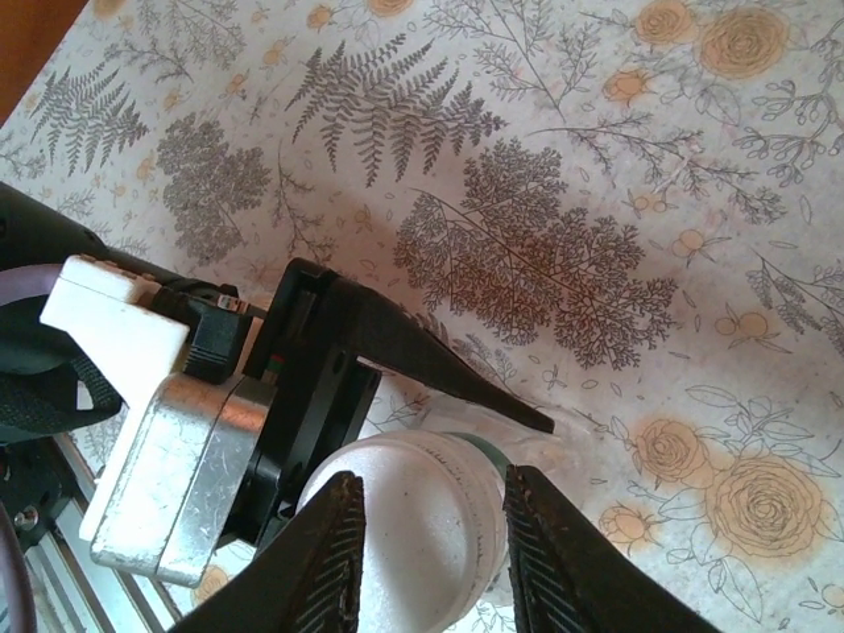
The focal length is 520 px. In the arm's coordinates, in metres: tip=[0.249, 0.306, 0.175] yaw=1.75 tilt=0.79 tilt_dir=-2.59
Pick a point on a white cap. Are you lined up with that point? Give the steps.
White cap: at (410, 501)
Spot straight below the gripper: (443, 491)
Gap right in the picture ~ -0.006 m
Gap up in the picture ~ -0.002 m
Picture right, in the arm's axes = (cos(yaw), sin(yaw)) = (cos(1.75), sin(1.75)) = (-0.178, 0.984)
Picture up, in the arm's axes = (-sin(yaw), cos(yaw)) = (-0.984, -0.178)
Move = gap right * picture right + gap up * picture up = -0.006 * (-0.178, 0.984) + (-0.002) * (-0.984, -0.178) = (0.003, -0.006) m
Goal = tip + move = (0.249, 0.306) + (0.003, -0.006) = (0.252, 0.300) m
Length of the move = sqrt(0.003**2 + (-0.006)**2) = 0.007 m
Lined up (within 0.02 m)? 0.007 < 0.02, so yes
